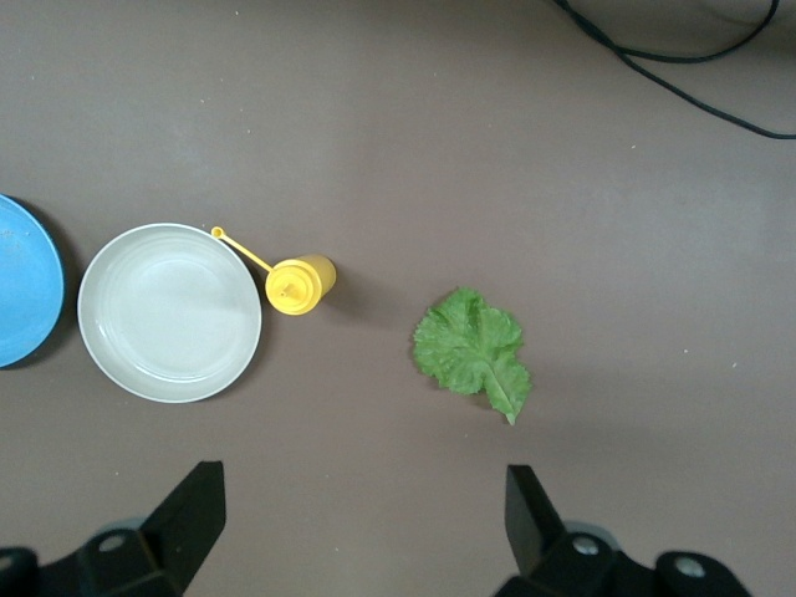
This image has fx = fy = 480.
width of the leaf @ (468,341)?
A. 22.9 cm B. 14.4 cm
B
